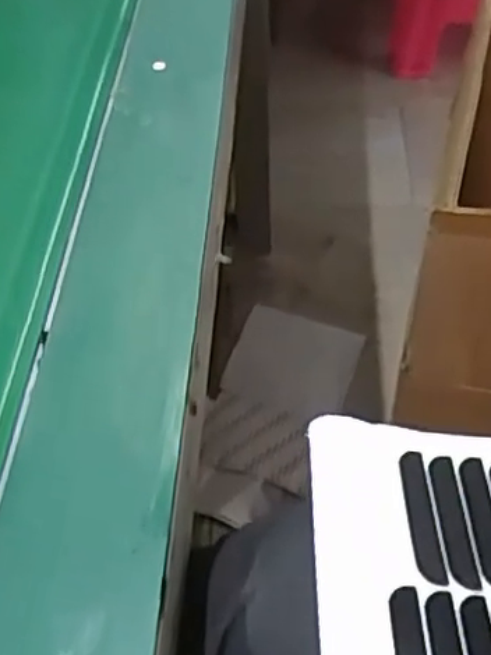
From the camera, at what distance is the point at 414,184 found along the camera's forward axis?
147.9cm

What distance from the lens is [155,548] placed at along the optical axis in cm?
22.5

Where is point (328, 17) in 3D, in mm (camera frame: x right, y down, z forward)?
(179, -675, 1758)

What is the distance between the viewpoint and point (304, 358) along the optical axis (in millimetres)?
1170

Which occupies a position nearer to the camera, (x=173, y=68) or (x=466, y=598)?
(x=466, y=598)

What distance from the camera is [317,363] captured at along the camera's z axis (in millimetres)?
1170

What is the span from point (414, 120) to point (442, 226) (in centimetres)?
102.1

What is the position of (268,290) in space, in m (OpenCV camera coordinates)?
(0.033, -0.055, 1.205)

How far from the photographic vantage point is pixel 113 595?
217mm

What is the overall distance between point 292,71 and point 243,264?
0.583 meters

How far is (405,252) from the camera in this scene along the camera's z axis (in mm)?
1286

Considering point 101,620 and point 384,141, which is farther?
point 384,141

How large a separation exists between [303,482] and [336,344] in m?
0.233

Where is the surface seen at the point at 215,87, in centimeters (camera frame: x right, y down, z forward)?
(-1.4, -11.2, 37.3)

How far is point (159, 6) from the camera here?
1.365 ft

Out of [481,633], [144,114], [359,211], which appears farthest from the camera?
[359,211]

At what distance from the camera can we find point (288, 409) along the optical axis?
115.2cm

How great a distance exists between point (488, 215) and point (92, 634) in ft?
1.364

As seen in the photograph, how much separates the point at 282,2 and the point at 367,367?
87.7 cm

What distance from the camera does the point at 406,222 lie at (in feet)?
4.273

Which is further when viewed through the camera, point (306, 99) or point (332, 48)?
point (332, 48)

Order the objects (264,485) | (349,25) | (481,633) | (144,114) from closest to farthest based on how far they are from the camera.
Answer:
1. (481,633)
2. (144,114)
3. (264,485)
4. (349,25)

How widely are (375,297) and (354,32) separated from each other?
807 mm
